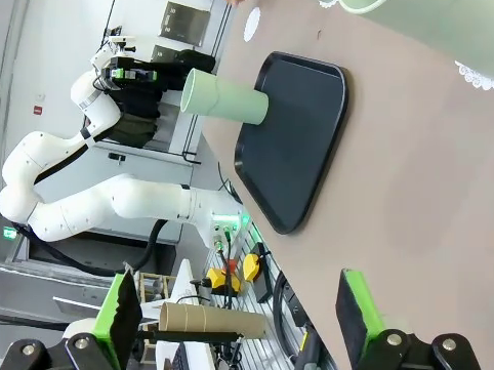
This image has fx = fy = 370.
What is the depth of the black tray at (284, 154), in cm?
61.4
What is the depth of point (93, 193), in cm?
98.4
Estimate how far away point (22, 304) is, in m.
3.075
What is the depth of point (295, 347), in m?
0.719
